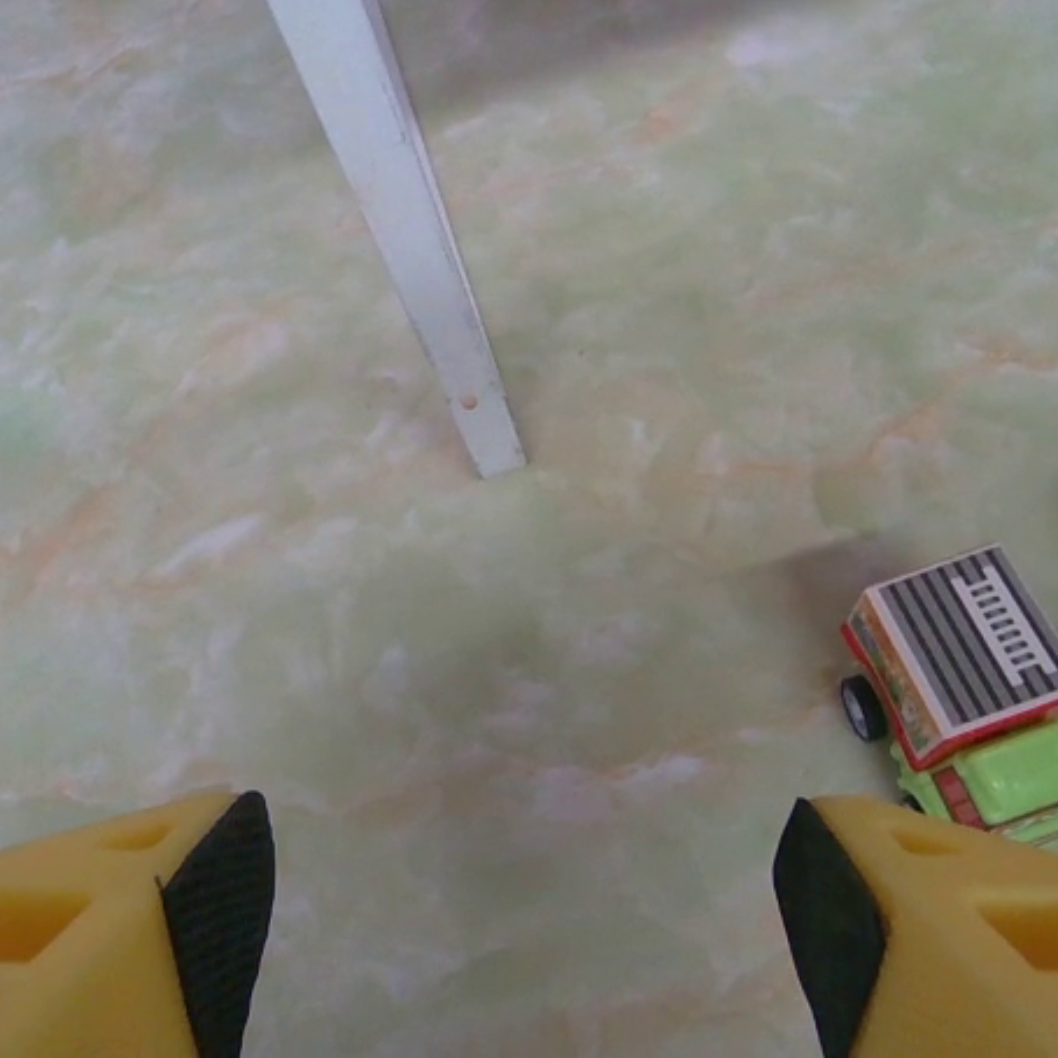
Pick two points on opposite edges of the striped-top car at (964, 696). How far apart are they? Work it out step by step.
Physical size ≈ 5.3 cm
Opposite edges: (892, 581), (1053, 838)
Size in the image = sqrt((1053 - 892)^2 + (838 - 581)^2) = 303 px
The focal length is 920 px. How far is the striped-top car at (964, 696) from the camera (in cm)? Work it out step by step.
Distance from the camera = focal length * physical size / size in the image = 920 * 5.3 / 303 = 16.1 cm
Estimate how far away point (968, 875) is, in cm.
7.1
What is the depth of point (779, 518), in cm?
20.9
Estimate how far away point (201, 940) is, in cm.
7.6
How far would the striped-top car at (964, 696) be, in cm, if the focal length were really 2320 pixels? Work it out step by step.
Distance from the camera = focal length * physical size / size in the image = 2320 * 5.3 / 303 = 40.6 cm
